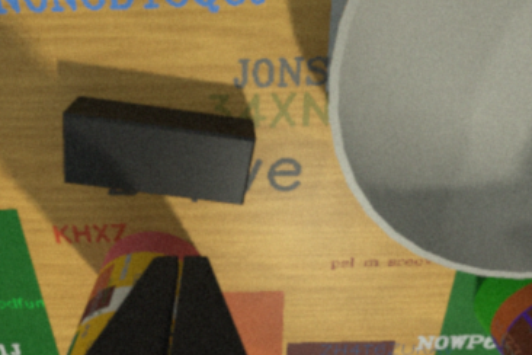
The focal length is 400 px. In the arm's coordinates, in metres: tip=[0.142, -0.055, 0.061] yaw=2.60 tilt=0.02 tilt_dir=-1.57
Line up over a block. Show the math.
Block: at (157, 150)
Where the gripper would land: (204, 106)
Error right in the image ~ -0.018 m
Error up in the image ~ -0.009 m
Image right, in the arm's axes = (cos(yaw), sin(yaw)) = (cos(2.60), sin(2.60)) = (-0.857, 0.516)
Image up, in the arm's axes = (-sin(yaw), cos(yaw)) = (-0.516, -0.857)
Move = error right * image right + error up * image up = -0.018 * (-0.857, 0.516) + (-0.009) * (-0.516, -0.857) = (0.020, -0.002) m
Target = tip + move = (0.142, -0.055) + (0.020, -0.002) = (0.162, -0.057) m
Distance to move = sqrt(0.020**2 + (-0.002)**2) = 0.02010 m
Lined up before moving (within 0.02 m)? 0.02010 >= 0.02, so no
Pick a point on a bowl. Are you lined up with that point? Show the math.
Bowl: at (524, 66)
Where the gripper would land: (204, 106)
Error right in the image ~ 0.130 m
Error up in the image ~ 0.019 m
Image right, in the arm's axes = (cos(yaw), sin(yaw)) = (cos(2.60), sin(2.60)) = (-0.857, 0.516)
Image up, in the arm's axes = (-sin(yaw), cos(yaw)) = (-0.516, -0.857)
Move = error right * image right + error up * image up = 0.130 * (-0.857, 0.516) + 0.019 * (-0.516, -0.857) = (-0.121, 0.051) m
Target = tip + move = (0.142, -0.055) + (-0.121, 0.051) = (0.021, -0.004) m
Distance to move = sqrt((-0.121)**2 + 0.051**2) = 0.131 m
Lined up (within 0.02 m)? 0.131 >= 0.02, so no
